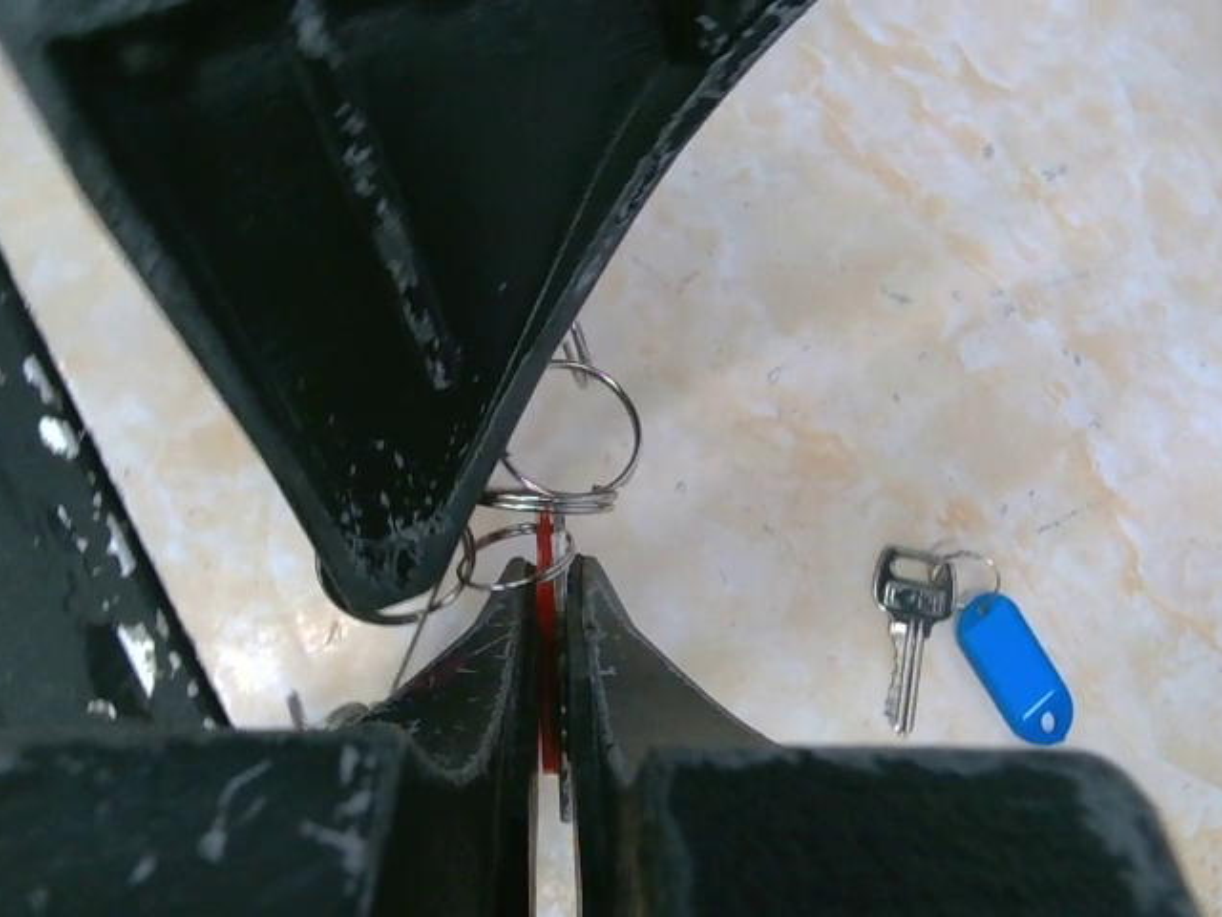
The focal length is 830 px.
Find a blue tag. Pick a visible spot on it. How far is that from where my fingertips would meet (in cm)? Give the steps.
Where the fingertips would meet: at (560, 578), depth: about 14.9 cm
Blue tag: at (1001, 644), depth: about 23.9 cm
Forward = object depth - fingertip depth = 23.9 - 14.9 = 9.0 cm
Right of the fingertips: about 12.6 cm
Down from the fingertips: about 3.2 cm
Straight-line distance = sqrt(forward^2 + right^2 + down^2) = sqrt(9.0^2 + 12.6^2 + 3.2^2) = 15.8 cm
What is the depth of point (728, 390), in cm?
24.7
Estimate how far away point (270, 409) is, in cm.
8.7
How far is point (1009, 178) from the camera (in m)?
0.28
